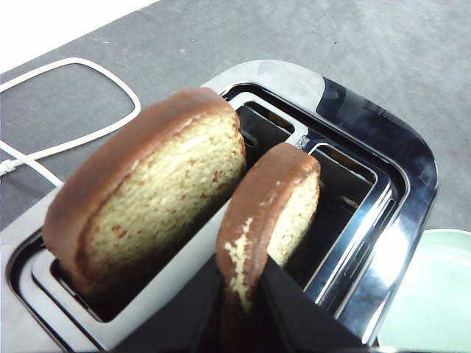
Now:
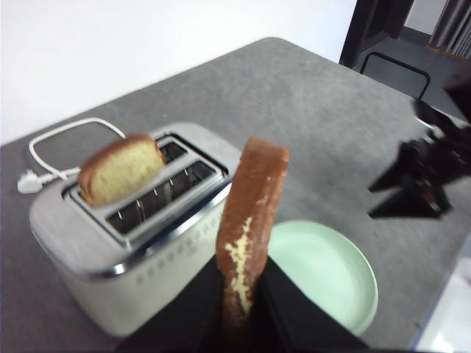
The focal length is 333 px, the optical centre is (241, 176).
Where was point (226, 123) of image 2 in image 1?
hidden
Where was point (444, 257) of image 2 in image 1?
out of view
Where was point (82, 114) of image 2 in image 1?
[53, 51]
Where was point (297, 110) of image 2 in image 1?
[374, 37]
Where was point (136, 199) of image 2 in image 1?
[204, 265]
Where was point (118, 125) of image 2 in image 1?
[113, 68]
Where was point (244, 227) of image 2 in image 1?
moved
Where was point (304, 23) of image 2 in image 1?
out of view
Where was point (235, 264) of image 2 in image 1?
moved
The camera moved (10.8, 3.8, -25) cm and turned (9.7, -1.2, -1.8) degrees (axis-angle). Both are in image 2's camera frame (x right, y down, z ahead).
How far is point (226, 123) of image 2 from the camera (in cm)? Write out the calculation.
Same point in image 1: hidden, so can't triangulate
Depth by eye ≈ 80.6 cm
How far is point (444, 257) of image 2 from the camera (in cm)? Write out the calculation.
Same point in image 1: out of view, so can't triangulate
Depth by eye ≈ 59.1 cm
